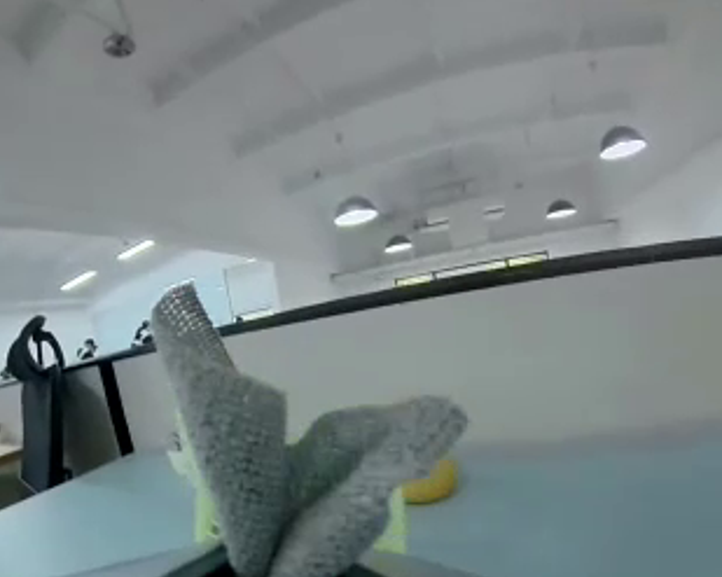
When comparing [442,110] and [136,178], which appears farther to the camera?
[442,110]

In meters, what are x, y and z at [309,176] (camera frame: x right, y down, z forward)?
(-0.712, -1.665, 5.172)

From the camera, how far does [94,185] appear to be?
2.36 m

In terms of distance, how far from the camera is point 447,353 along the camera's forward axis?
534 millimetres

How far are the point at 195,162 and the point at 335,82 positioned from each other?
1771mm

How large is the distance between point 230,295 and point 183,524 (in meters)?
5.51

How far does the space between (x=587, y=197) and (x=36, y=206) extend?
7081mm

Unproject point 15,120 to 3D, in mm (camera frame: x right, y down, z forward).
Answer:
(-2315, -1356, 1710)

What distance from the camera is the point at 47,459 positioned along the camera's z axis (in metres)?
0.54

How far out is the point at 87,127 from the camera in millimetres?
2319

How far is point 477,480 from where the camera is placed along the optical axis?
403mm

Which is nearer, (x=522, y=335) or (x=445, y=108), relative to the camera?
(x=522, y=335)

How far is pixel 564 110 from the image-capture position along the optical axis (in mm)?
4483

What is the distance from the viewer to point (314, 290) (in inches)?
248.52

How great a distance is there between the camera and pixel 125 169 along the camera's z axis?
8.764 feet

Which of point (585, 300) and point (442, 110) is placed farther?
point (442, 110)

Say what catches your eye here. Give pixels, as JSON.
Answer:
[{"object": "grey knitted cloth", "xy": [276, 466]}, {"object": "green fan", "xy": [209, 515]}]

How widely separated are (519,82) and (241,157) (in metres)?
3.46
